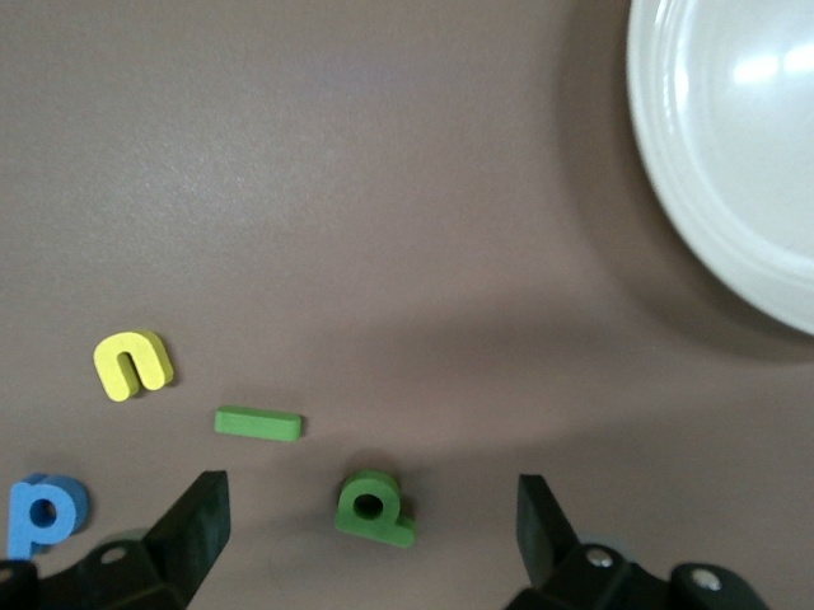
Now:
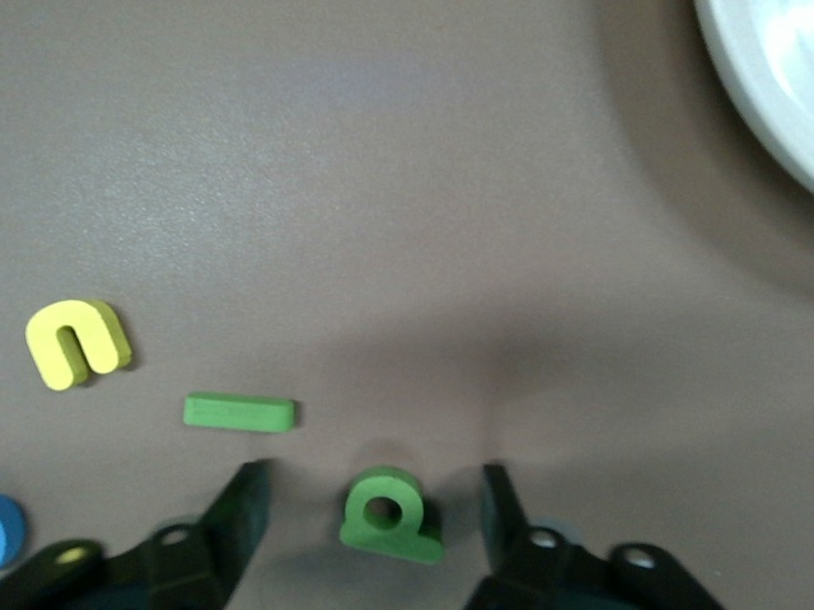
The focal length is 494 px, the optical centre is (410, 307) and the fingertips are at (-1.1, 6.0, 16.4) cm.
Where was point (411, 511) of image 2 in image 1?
[390, 505]
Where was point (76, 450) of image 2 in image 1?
[130, 447]
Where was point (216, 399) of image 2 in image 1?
[240, 414]
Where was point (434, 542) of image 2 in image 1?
[407, 529]
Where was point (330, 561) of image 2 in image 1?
[326, 544]
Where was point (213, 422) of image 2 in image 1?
[237, 431]
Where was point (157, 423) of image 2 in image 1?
[192, 429]
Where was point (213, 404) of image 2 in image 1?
[237, 417]
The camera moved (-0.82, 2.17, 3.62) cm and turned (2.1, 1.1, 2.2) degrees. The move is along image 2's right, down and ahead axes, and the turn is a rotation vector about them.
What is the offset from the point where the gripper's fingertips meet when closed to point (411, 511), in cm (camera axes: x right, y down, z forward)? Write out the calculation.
Match in image 1: (390, 505)
Lens distortion: small
With the camera's turn undone = (390, 505) rotated by (-2.1, -1.1, -2.2) degrees = (388, 527)
Parallax in x = 388 - 411 = -23 px
Pixels from centre = 388 - 410 = -22 px
Depth = (focal length * move right - pixels from centre * move ahead) / parallax = (494 * (-0.82) - (-22) * 3.62) / (-23) = (-405.08 - (-79.64)) / (-23) = -325.44 / (-23) = 14.1 cm
Right of the camera = (x - centre x) * depth / focal length = (411 - 410) * 14.1 / 494 = 0.0 cm
Down from the camera = (y - centre y) * depth / focal length = (511 - 307) * 14.1 / 494 = 5.8 cm
Offset = (right, down, depth) - fingertips = (0.0, 5.8, 14.1) - (-1.1, 6.0, 16.4) = (1.1, -0.2, -2.3) cm
Would closing now pinch that exact spot? yes
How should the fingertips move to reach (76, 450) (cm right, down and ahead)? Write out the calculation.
Match in image 1: (130, 447)
Lens distortion: small
With the camera's turn undone = (130, 447) rotated by (-2.1, -1.1, -2.2) degrees = (120, 480)
Parallax in x = 120 - 76 = 44 px
Pixels from centre = 120 - 410 = -290 px
Depth = (focal length * move right - pixels from centre * move ahead) / parallax = (494 * (-0.82) - (-290) * 3.62) / 44 = (-405.08 - (-1049.8)) / 44 = 644.72 / 44 = 14.7 cm
Right of the camera ≈ -10.1 cm
Down from the camera ≈ 4.3 cm
Offset = (right, down, depth) - fingertips = (-10.1, 4.3, 14.7) - (-1.1, 6.0, 16.4) = (-9.0, -1.7, -1.7) cm
Would closing now pinch that exact spot? no
